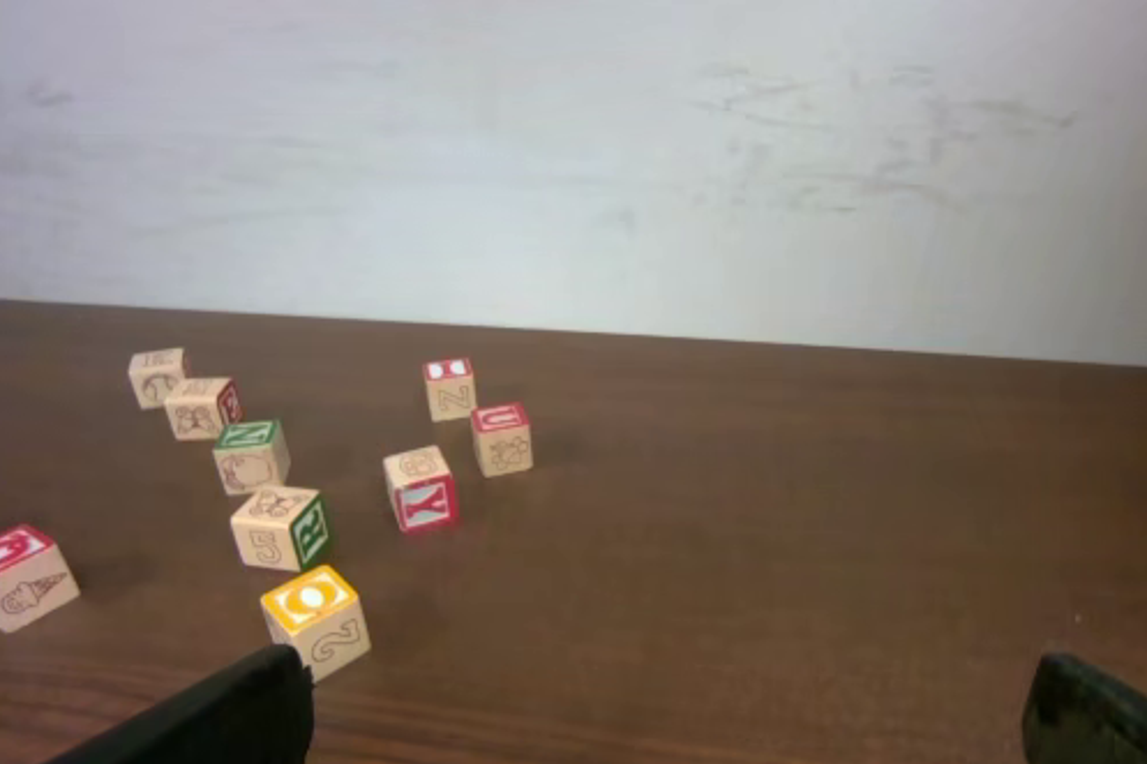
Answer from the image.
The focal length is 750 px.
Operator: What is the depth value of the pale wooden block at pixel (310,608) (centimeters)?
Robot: It's roughly 30.3 centimeters from the lens.
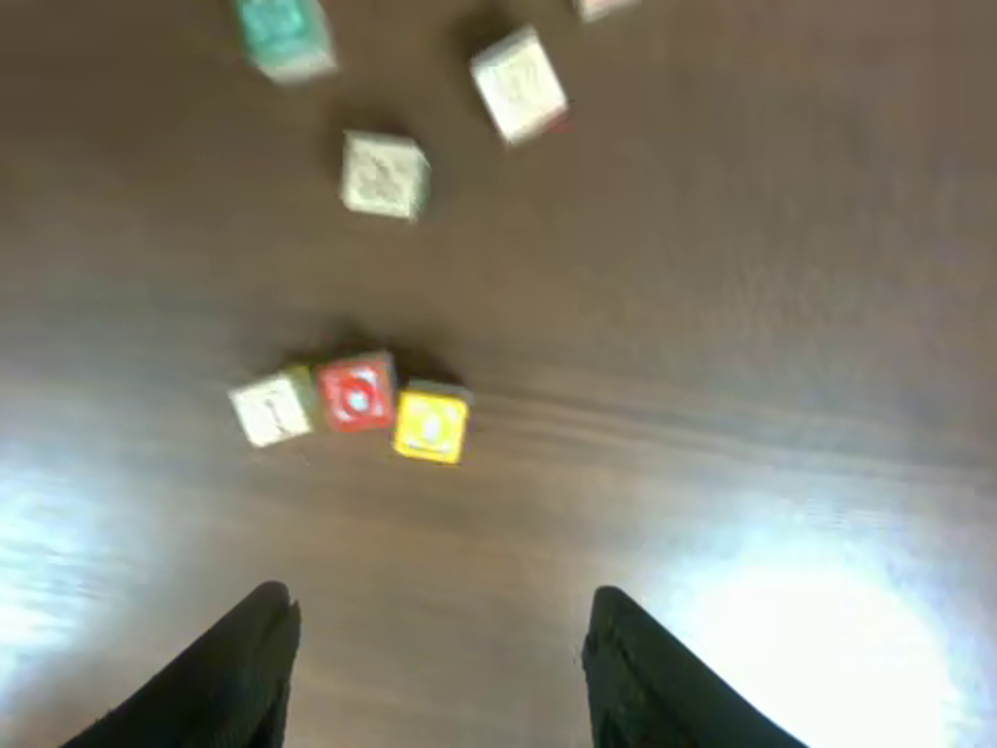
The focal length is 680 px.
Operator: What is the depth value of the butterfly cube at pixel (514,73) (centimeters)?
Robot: It's roughly 27.5 centimeters from the lens.
